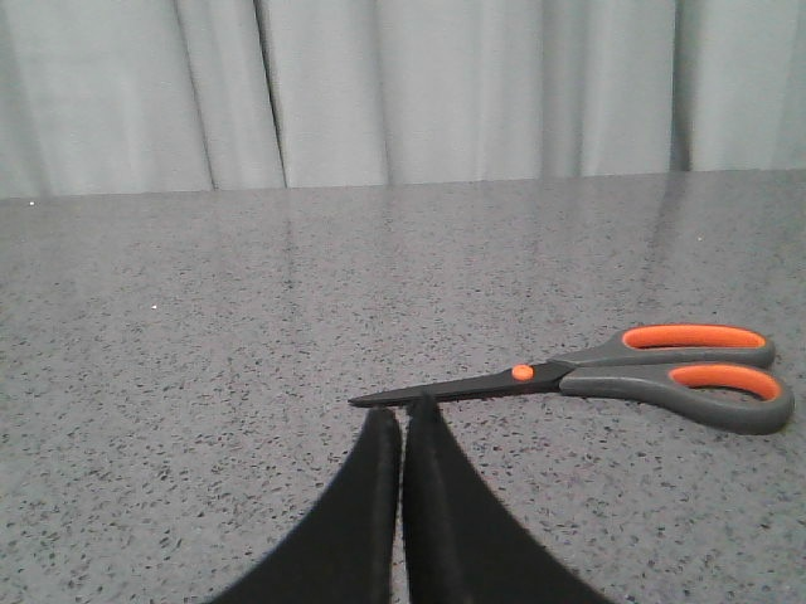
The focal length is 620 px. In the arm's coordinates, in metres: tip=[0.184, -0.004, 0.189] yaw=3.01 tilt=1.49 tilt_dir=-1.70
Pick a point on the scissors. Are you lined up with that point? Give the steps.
Scissors: pixel (650, 364)
Spot straight below the gripper: below the picture
Offset right in the picture ≈ 0.118 m
Offset up in the picture ≈ 0.161 m
Picture right, in the arm's axes = (cos(yaw), sin(yaw)) = (cos(3.01), sin(3.01)) = (-0.991, 0.131)
Picture up, in the arm's axes = (-sin(yaw), cos(yaw)) = (-0.131, -0.991)
Move = offset right * picture right + offset up * picture up = 0.118 * (-0.991, 0.131) + 0.161 * (-0.131, -0.991) = (-0.138, -0.144) m
Target = tip + move = (0.184, -0.004) + (-0.138, -0.144) = (0.046, -0.148) m
Distance to move = sqrt((-0.138)^2 + (-0.144)^2) = 0.199 m
Lined up (within 0.02 m)? 0.199 >= 0.02, so no
